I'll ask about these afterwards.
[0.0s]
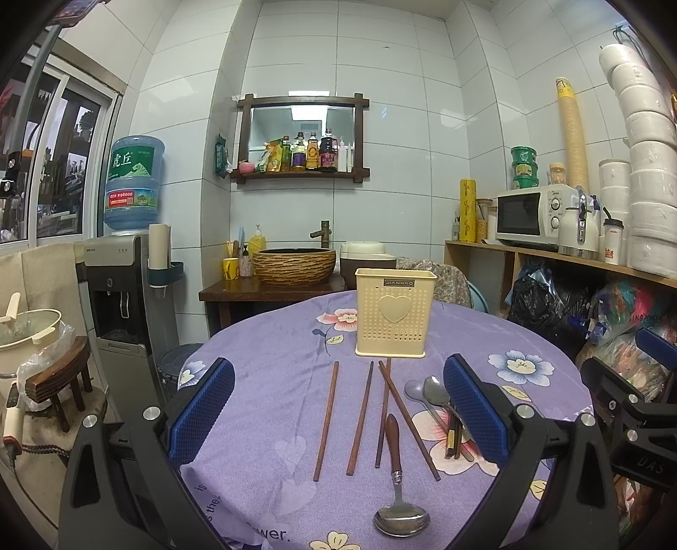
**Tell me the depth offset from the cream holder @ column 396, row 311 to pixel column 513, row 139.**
608 mm.

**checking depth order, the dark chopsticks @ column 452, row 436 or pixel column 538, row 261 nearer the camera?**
The dark chopsticks @ column 452, row 436.

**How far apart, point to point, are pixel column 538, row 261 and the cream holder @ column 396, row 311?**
806 mm.

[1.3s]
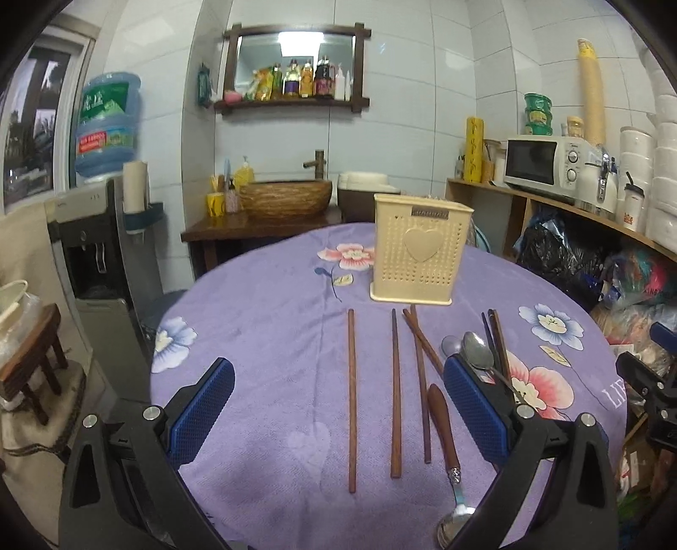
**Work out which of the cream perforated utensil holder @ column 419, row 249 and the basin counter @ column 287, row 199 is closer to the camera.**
The cream perforated utensil holder.

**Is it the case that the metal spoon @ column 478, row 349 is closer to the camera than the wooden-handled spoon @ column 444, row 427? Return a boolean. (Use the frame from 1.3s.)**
False

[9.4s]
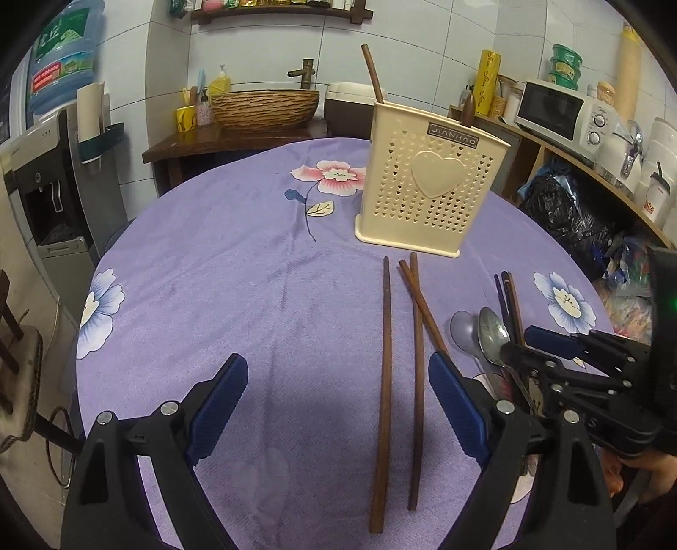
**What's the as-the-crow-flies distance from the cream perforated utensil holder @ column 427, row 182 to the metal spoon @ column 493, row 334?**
157 mm.

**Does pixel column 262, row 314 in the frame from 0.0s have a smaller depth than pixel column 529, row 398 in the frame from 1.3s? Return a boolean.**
False

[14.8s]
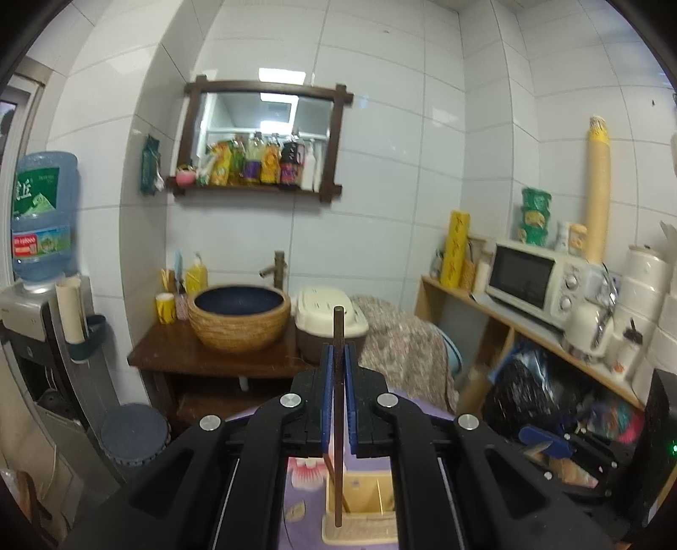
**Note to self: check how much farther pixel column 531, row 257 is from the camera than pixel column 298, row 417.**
688 mm.

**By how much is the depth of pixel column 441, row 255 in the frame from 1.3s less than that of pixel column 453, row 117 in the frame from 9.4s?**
703 mm.

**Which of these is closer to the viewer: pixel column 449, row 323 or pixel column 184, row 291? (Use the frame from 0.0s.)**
Pixel column 449, row 323.

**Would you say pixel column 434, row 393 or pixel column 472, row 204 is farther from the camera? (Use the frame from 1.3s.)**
Pixel column 472, row 204.

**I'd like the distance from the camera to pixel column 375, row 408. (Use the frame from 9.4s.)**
158 mm.

